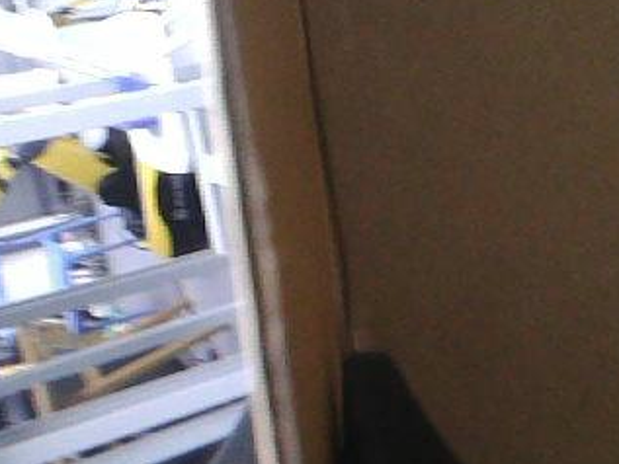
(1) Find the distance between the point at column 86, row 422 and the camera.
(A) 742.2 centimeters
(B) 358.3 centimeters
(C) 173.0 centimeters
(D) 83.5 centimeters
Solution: C
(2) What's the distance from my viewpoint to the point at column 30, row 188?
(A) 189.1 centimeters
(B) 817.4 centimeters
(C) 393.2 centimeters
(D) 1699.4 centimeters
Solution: C
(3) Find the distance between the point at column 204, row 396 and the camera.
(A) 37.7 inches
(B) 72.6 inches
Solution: B
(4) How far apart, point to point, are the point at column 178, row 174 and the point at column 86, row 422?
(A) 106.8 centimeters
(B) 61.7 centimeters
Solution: A
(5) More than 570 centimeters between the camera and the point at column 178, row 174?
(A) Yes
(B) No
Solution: B
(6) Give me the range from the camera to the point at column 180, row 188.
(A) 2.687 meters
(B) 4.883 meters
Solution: A
